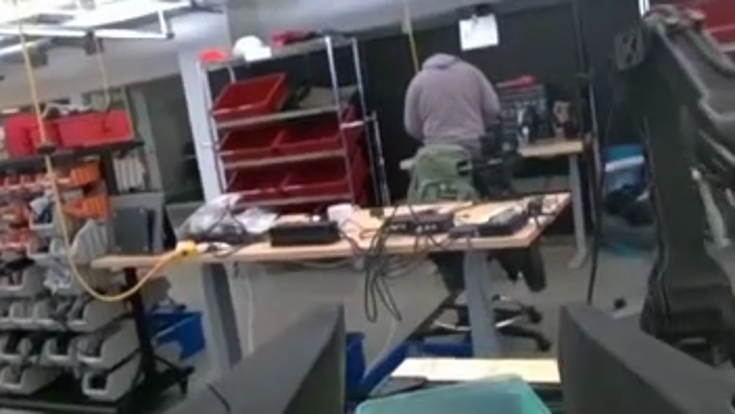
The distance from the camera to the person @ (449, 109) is 10.2 ft.
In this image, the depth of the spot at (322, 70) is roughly 16.0 ft.
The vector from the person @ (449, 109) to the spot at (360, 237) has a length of 3.6 ft.
